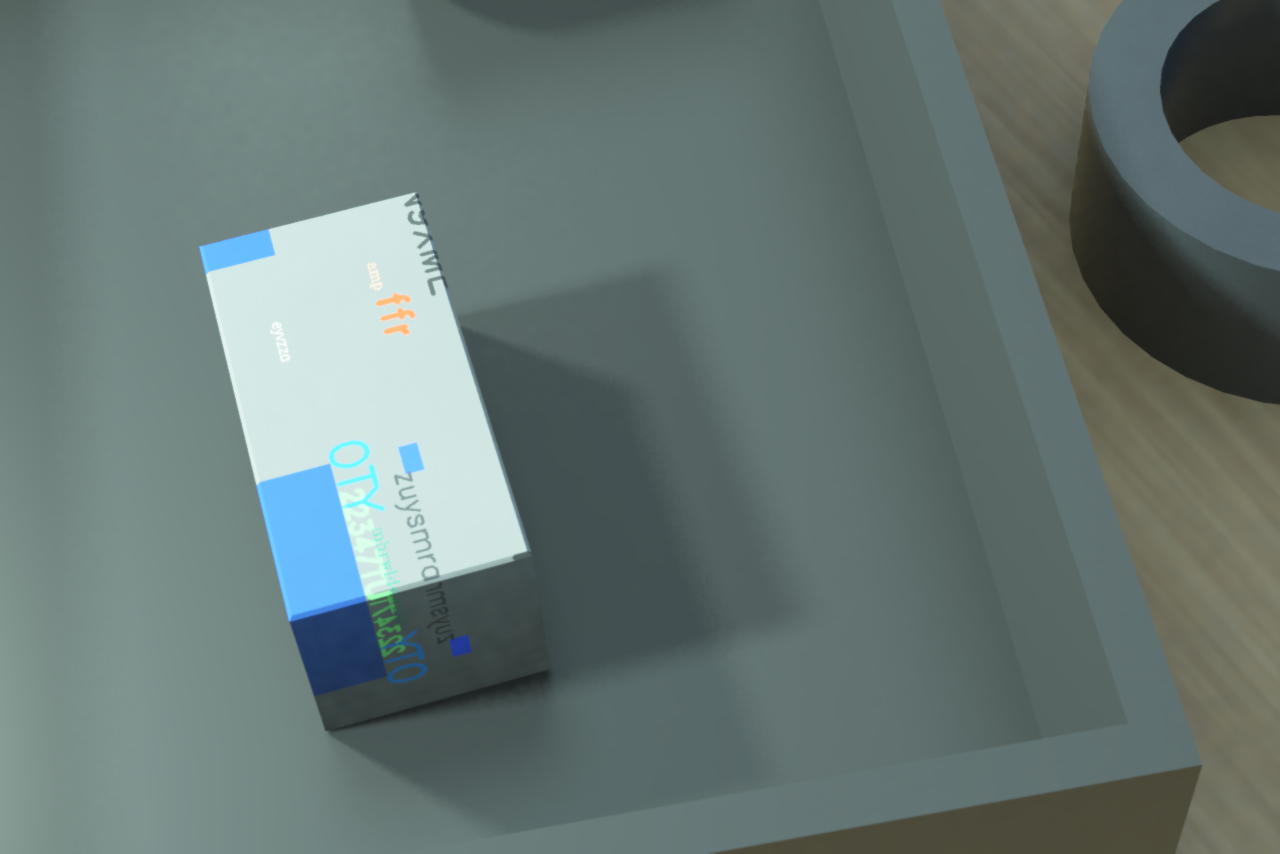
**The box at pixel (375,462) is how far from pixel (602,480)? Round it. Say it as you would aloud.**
three inches

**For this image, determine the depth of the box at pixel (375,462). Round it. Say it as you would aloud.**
twenty inches

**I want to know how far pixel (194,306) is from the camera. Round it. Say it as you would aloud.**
twenty-four inches

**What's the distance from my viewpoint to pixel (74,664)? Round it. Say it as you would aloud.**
twenty-one inches

